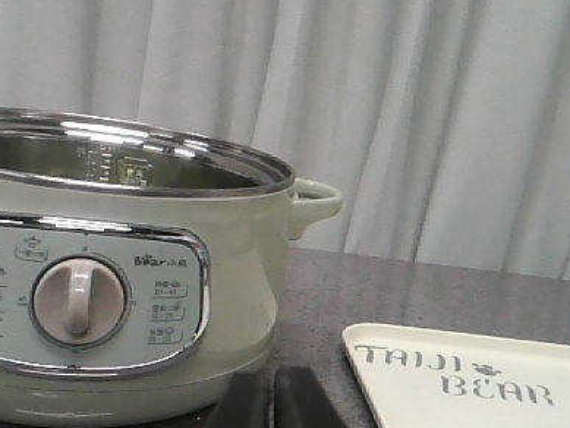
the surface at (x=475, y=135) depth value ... 797 millimetres
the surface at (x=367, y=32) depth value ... 769 millimetres
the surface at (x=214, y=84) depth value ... 764 millimetres
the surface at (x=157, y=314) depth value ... 333 millimetres
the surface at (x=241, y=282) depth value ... 373 millimetres
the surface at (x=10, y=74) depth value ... 721 millimetres
